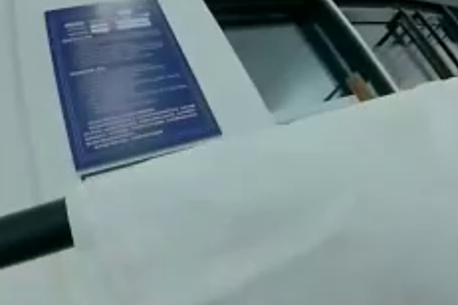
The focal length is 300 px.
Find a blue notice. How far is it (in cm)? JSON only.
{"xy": [133, 82], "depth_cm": 62.4}
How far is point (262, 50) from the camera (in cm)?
141.5
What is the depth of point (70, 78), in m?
0.601
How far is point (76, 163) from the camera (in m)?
0.531
